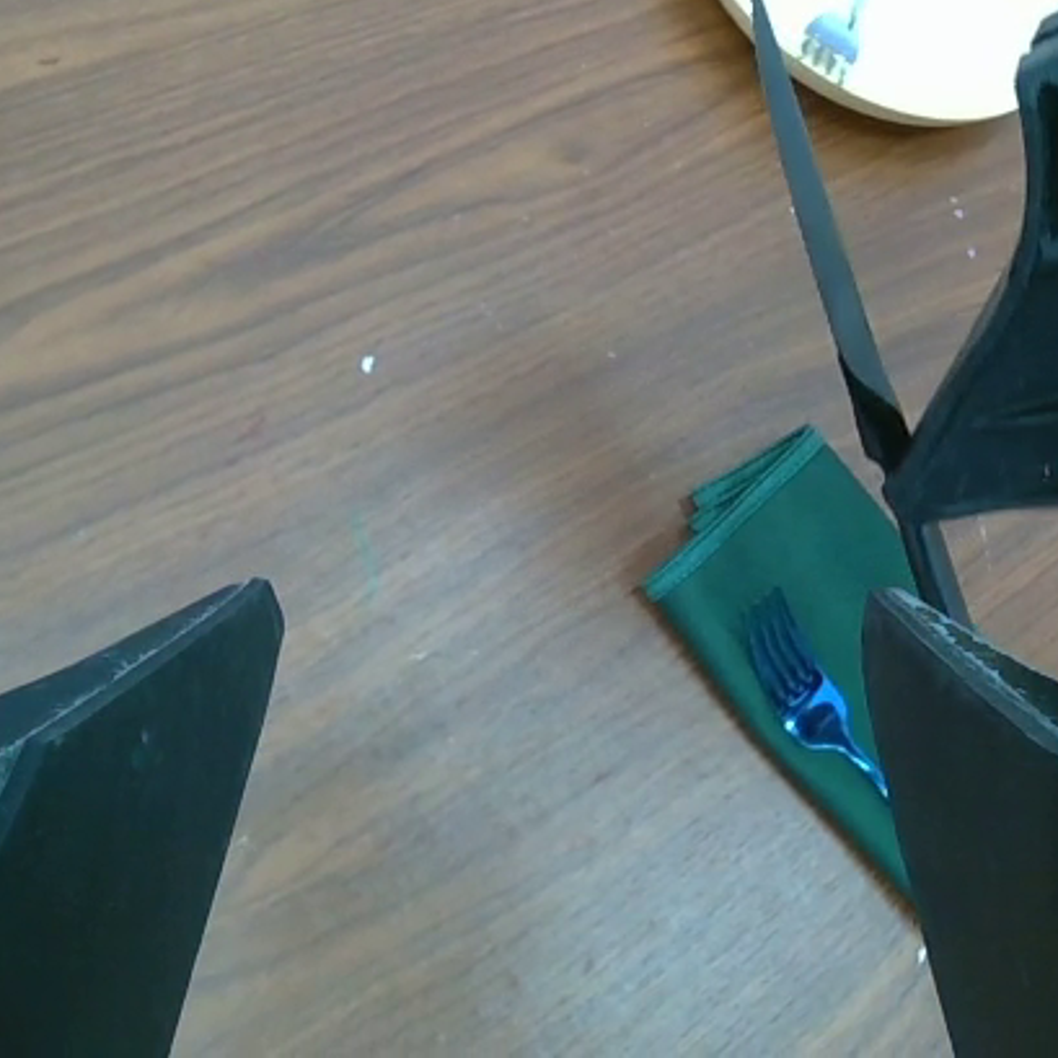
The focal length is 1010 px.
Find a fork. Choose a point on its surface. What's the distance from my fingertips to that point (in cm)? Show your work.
Where the fingertips would meet: pixel (566, 612), depth ≈ 14.8 cm
Fork: pixel (803, 694), depth ≈ 34.4 cm
Forward = object depth - fingertip depth = 34.4 - 14.8 = 19.6 cm
Right of the fingertips ≈ 7.0 cm
Down from the fingertips ≈ 6.0 cm
Distance = √(forward² + right² + down²) = √(19.6² + 7.0² + 6.0²) = 21.7 cm
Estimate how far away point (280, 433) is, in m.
0.330
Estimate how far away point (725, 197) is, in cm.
41.5
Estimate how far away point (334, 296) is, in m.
0.351
